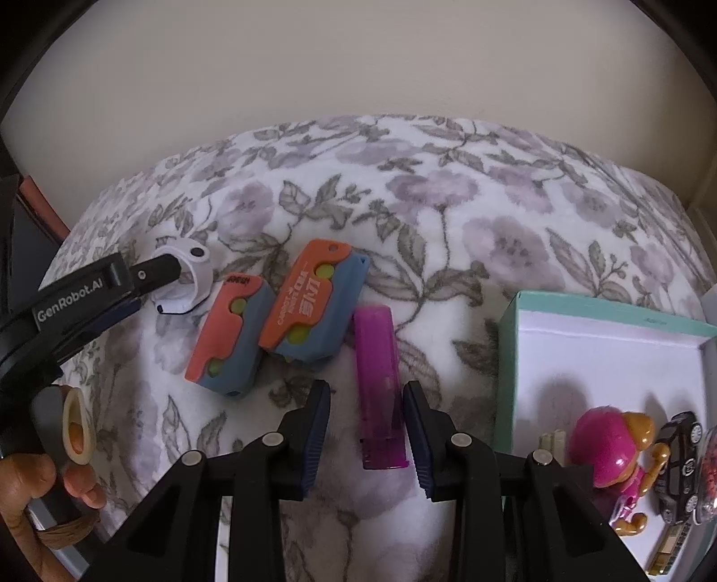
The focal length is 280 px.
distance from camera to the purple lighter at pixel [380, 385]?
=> about 121 mm
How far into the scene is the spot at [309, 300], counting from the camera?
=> about 135 mm
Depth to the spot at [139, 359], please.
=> about 159 mm
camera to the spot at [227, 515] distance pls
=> about 106 mm
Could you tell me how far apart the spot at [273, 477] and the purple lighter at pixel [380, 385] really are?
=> about 67 mm
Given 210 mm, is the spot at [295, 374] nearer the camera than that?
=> yes
